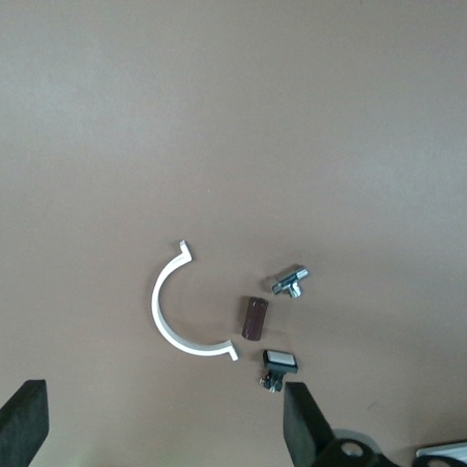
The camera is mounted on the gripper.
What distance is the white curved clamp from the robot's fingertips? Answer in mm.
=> 430
